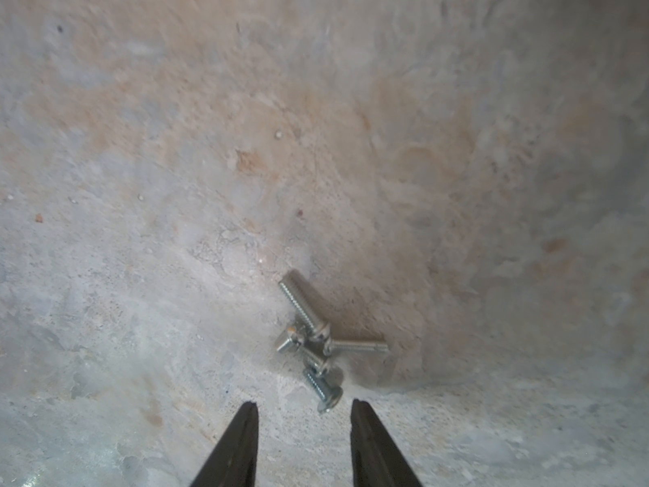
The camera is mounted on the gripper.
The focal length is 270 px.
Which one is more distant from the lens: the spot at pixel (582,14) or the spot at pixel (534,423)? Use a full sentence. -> Of the spot at pixel (582,14) and the spot at pixel (534,423), the one farther from the camera is the spot at pixel (534,423).
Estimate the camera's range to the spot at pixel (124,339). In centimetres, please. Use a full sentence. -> The z-distance from the camera to the spot at pixel (124,339) is 11.4 centimeters.
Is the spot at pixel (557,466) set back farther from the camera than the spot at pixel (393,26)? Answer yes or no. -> yes
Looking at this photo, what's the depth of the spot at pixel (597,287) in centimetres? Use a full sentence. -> The spot at pixel (597,287) lies at roughly 8.8 centimeters from the camera.
